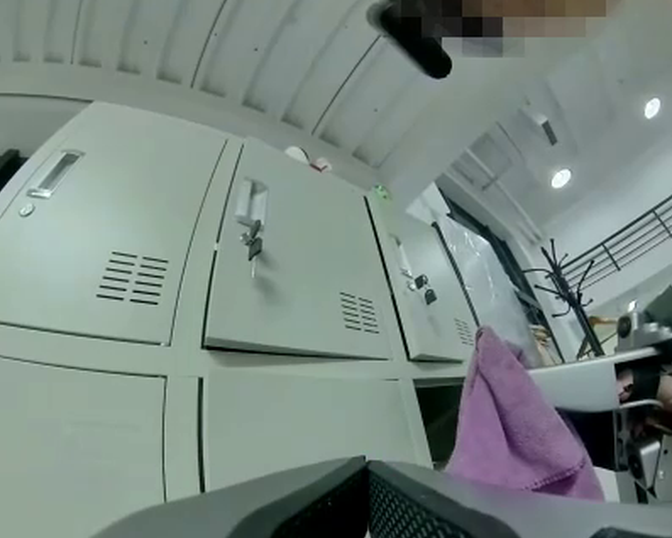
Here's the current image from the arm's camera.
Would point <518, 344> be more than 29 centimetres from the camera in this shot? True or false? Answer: True
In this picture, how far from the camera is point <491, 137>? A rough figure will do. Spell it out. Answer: Three hundred seventy-one centimetres
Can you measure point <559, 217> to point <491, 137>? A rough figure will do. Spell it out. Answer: Two hundred seventy-two centimetres
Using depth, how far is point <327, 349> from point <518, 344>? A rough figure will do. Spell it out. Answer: Sixty-seven centimetres
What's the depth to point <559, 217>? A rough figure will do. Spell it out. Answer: Four hundred fifty-seven centimetres
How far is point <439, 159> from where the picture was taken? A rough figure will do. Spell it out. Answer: One hundred forty-five centimetres
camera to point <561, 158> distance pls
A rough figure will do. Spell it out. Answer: Three hundred seventy centimetres
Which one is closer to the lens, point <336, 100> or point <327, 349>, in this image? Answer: Point <327, 349>
